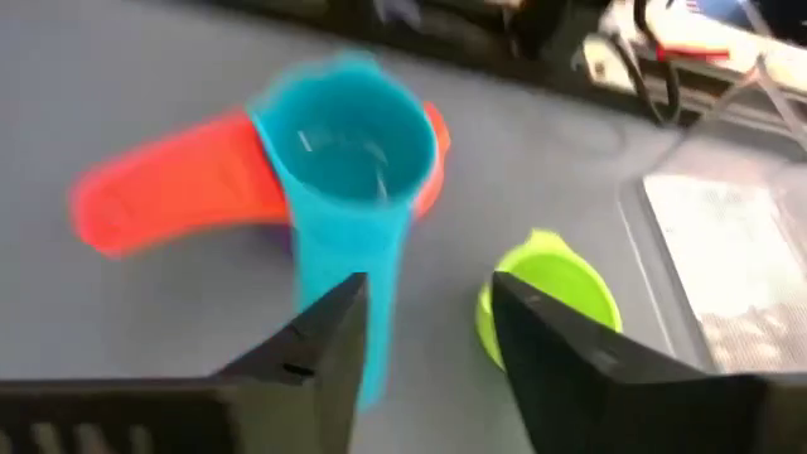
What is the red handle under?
The teal cup

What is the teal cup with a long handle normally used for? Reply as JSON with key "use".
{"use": "measuring or scooping ingredients"}

From the wrist camera's point of view, how high or low is the spot seen at <165, 187> relative to the gripper's aim in cm? Answer in a sentence.
Viewed through the wrist-mounted camera, the spot seen at <165, 187> is displaced vertically from the gripper's boresight by 1.8 centimeters up.

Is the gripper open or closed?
Open

Estimate the gripper-frame move that brings the fingertips to the teal cup seen at <346, 136>. Give it in cm. Answer in a sentence.
To touch the teal cup seen at <346, 136>, the robot must shift its gripper 3.6 centimeters to the left, 2.8 centimeters up and 9.6 centimeters forward.

